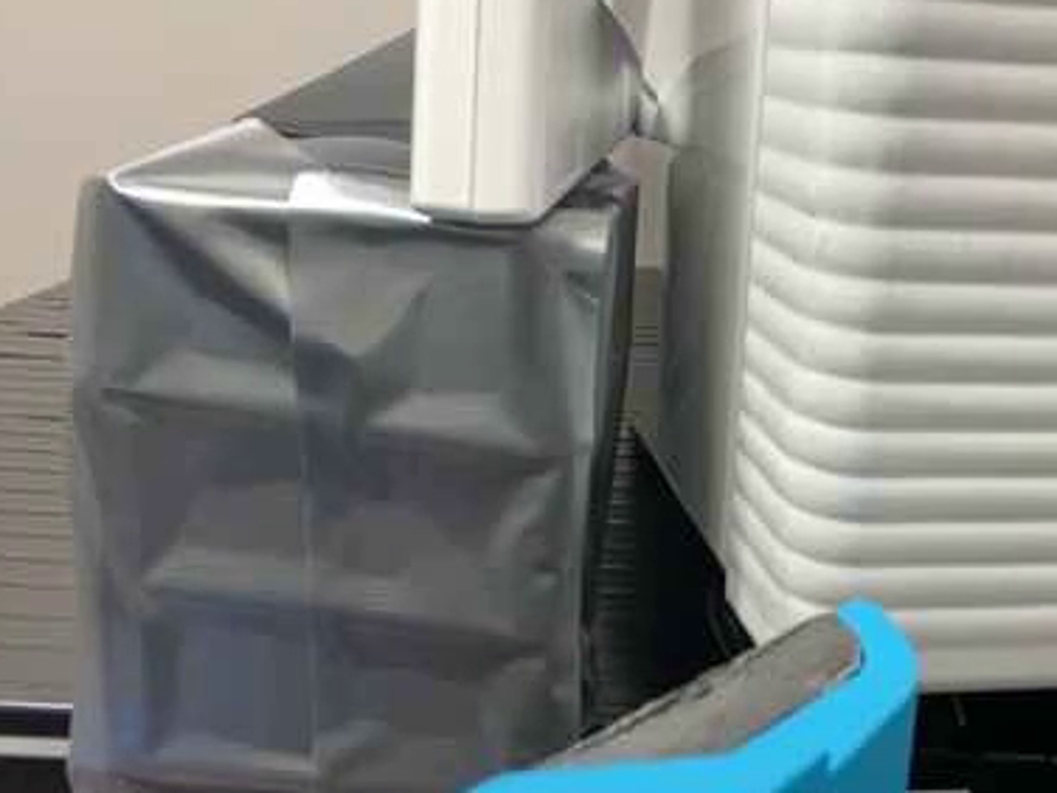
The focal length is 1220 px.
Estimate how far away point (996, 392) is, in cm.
18.7
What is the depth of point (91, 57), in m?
0.731
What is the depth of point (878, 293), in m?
0.180
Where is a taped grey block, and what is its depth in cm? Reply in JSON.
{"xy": [341, 510], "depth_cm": 21.2}
